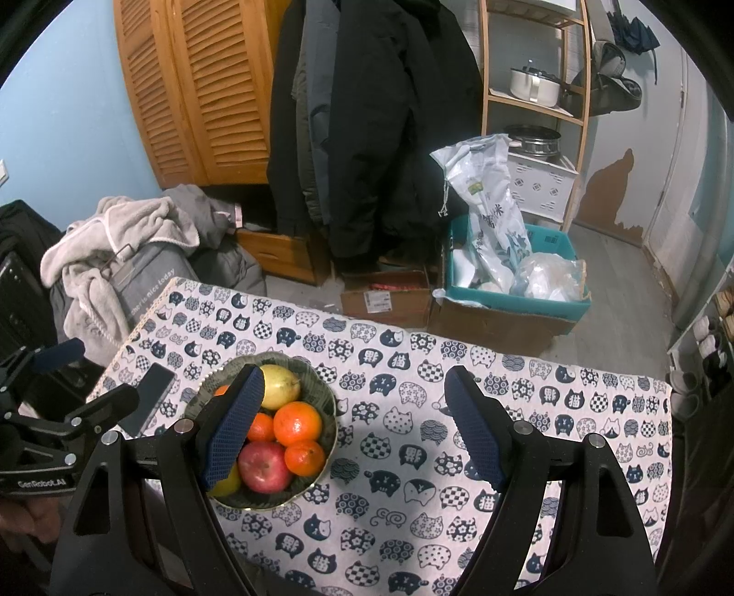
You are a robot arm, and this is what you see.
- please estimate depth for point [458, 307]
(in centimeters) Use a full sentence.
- In this image, the depth of point [458, 307] is roughly 58.7 centimeters.
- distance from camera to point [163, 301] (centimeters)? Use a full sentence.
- The distance between the lens and point [163, 301] is 55.4 centimeters.
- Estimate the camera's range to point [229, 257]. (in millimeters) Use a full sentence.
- In this image, the depth of point [229, 257] is roughly 966 millimeters.
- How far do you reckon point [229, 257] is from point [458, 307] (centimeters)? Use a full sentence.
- The distance from point [229, 257] to point [458, 307] is 80.2 centimeters.
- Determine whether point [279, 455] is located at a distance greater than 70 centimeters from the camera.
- no
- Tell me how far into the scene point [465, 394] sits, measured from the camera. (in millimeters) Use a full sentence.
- Point [465, 394] appears at a camera distance of 92 millimeters.
